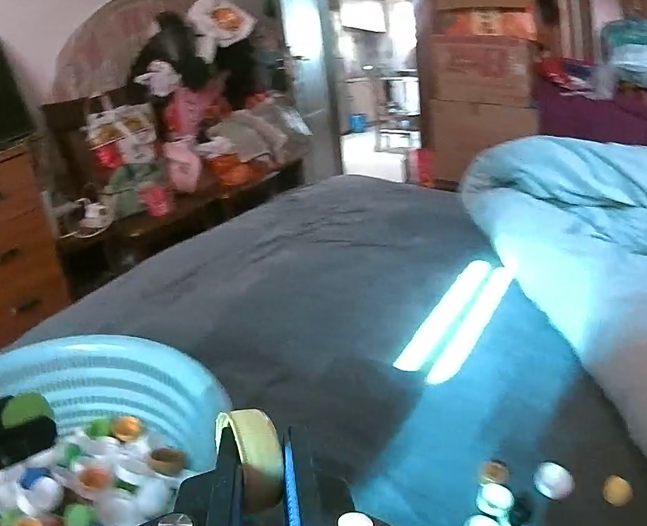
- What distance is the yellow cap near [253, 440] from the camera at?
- 10.8 cm
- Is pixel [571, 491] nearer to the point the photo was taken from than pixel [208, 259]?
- Yes
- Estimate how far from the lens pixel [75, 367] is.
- 40.8 cm
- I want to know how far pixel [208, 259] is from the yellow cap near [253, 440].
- 78.5 cm
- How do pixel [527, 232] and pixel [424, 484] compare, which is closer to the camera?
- Pixel [424, 484]
